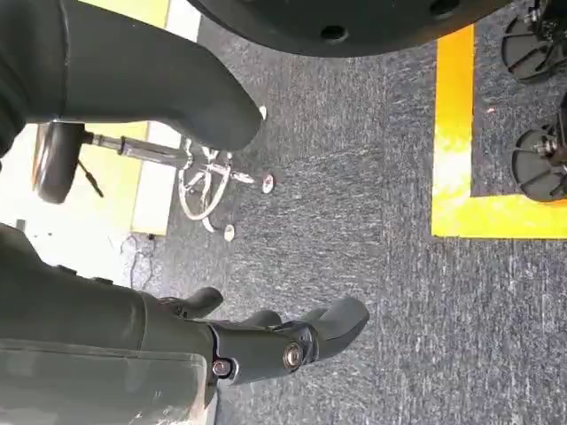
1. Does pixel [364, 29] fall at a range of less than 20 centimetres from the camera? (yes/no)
Yes
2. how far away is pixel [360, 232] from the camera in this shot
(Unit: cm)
Around 75.7 centimetres
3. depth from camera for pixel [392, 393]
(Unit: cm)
Around 65.5 centimetres
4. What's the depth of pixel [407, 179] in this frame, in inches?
Around 27.3 inches
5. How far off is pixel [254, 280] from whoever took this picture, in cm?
Around 97.9 centimetres
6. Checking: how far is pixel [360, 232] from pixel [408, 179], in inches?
Around 5.4 inches
